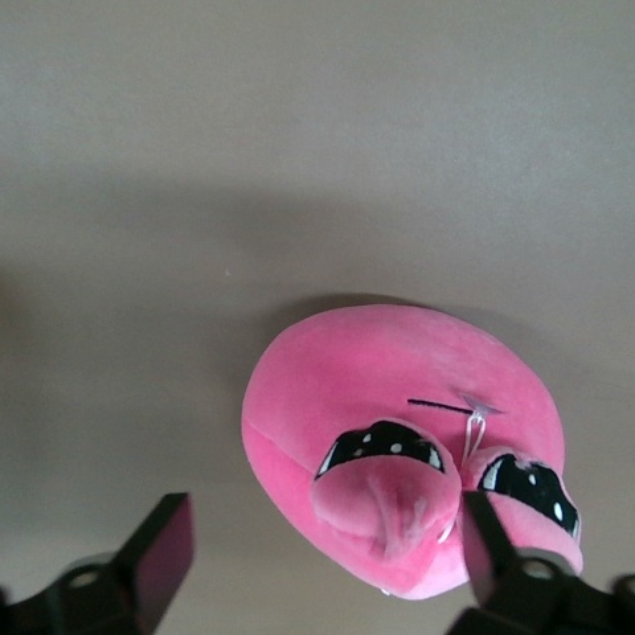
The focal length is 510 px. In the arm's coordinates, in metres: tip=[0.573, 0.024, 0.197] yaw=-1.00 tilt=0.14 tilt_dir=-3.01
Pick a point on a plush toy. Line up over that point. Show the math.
Plush toy: pixel (385, 410)
Spot straight below the gripper: (338, 442)
Offset right in the image ≈ 0.018 m
Offset up in the image ≈ 0.000 m
Image right, in the arm's axes = (cos(yaw), sin(yaw)) = (cos(-1.00), sin(-1.00)) = (0.540, -0.841)
Image up, in the arm's axes = (-sin(yaw), cos(yaw)) = (0.841, 0.540)
Move = offset right · image right + offset up · image up = 0.018 · (0.540, -0.841) + 0.000 · (0.841, 0.540) = (0.010, -0.015) m
Goal = tip + move = (0.573, 0.024) + (0.010, -0.015) = (0.583, 0.009) m
Distance to move = √(0.010² + (-0.015)²) = 0.018 m
Lined up before moving (within 0.02 m)? 0.018 < 0.02, so yes
